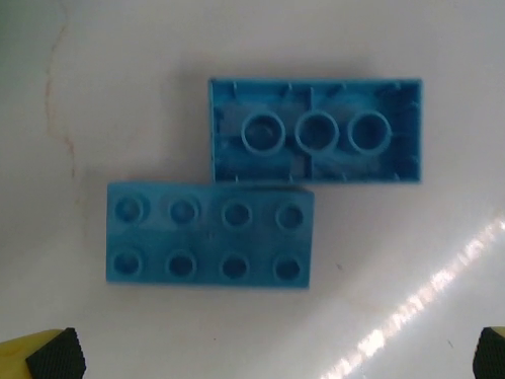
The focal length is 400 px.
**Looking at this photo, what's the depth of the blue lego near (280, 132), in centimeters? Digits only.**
12

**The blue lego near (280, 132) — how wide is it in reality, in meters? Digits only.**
0.03

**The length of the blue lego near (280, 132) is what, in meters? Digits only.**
0.06

